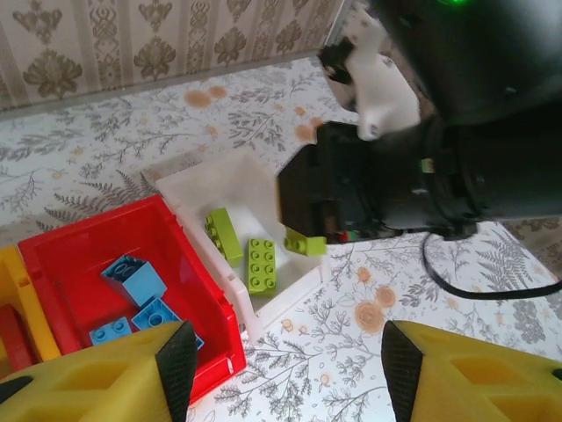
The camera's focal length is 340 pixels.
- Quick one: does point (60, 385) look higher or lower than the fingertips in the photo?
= Lower
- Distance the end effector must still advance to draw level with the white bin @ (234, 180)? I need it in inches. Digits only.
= 13.1
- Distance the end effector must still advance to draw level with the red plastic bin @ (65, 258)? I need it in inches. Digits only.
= 7.4
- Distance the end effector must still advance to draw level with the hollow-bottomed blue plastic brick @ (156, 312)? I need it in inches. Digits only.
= 7.3
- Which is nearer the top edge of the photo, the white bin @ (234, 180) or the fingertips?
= The white bin @ (234, 180)
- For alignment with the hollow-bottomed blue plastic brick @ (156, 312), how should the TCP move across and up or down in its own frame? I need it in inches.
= 5.0 left; 6.3 down
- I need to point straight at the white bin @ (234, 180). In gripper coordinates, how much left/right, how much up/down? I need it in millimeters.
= 65 left; 81 down
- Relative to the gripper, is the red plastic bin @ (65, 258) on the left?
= Yes
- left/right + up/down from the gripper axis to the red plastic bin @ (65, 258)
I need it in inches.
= 7.9 left; 4.0 down
